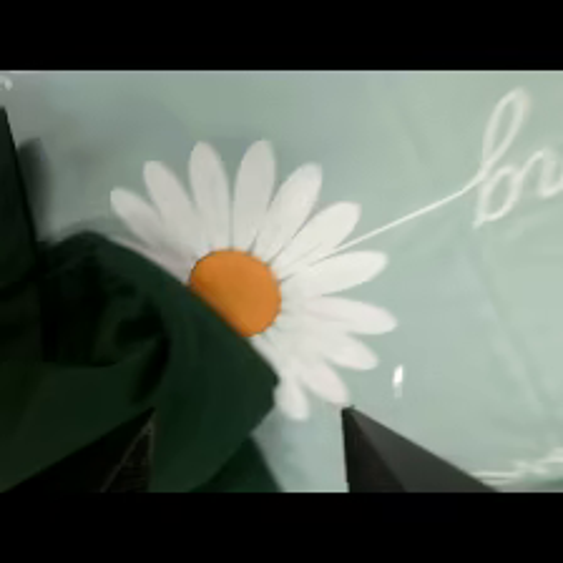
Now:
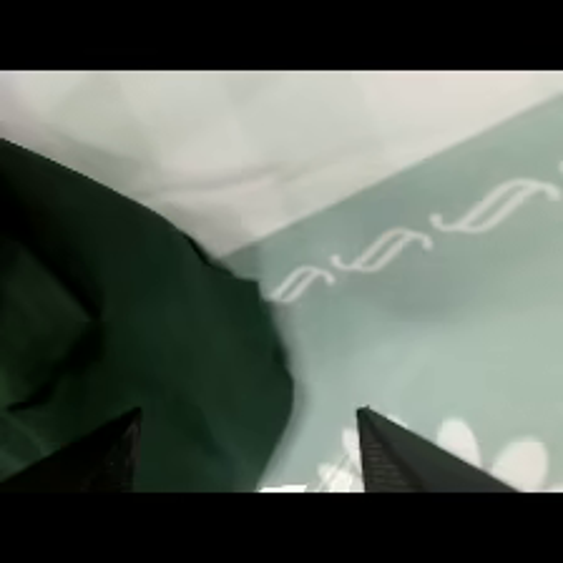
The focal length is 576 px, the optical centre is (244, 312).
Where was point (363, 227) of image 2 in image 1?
out of view
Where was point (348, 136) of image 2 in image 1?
out of view
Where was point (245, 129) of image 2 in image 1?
out of view
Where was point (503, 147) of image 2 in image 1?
out of view
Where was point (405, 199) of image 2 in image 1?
out of view
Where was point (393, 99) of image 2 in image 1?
out of view
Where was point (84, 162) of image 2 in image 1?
out of view
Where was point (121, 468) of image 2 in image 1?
on the gripper
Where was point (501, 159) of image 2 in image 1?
out of view
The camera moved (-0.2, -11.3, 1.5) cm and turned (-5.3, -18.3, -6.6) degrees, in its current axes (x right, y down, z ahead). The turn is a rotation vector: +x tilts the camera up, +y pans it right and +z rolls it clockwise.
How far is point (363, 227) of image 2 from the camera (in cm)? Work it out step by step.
Match in image 1: out of view, so can't triangulate
Depth ≈ 17.6 cm
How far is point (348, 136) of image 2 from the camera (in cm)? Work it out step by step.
Match in image 1: out of view, so can't triangulate
Depth ≈ 16.7 cm
